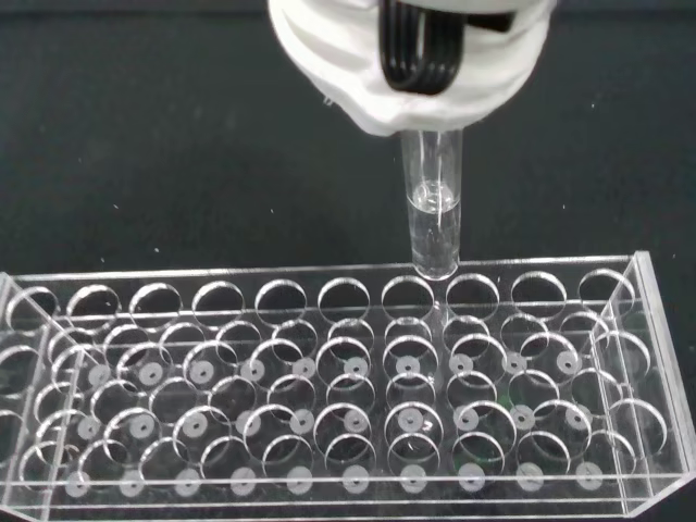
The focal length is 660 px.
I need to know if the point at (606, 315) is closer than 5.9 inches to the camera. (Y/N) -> N.
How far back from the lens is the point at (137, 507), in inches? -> The point at (137, 507) sits about 11.1 inches away.
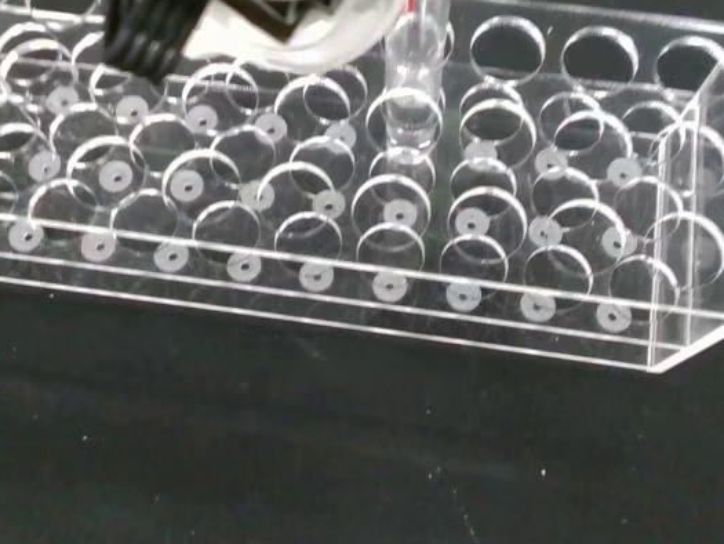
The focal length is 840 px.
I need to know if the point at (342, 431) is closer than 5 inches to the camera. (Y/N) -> N.
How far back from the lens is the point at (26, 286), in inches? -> The point at (26, 286) sits about 10.9 inches away.
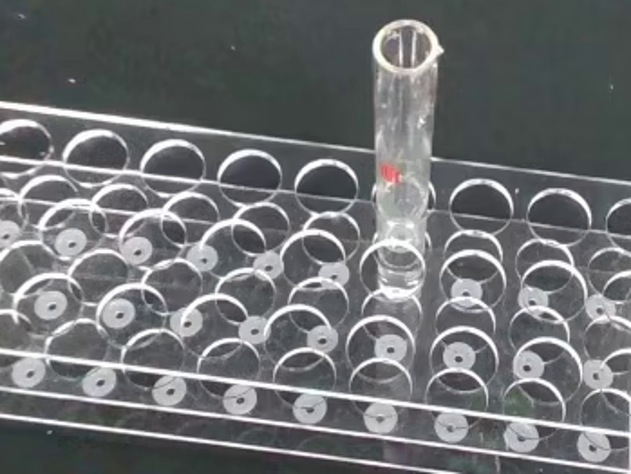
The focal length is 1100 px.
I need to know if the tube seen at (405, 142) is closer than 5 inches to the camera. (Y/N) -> N.
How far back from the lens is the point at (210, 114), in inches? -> The point at (210, 114) sits about 17.2 inches away.
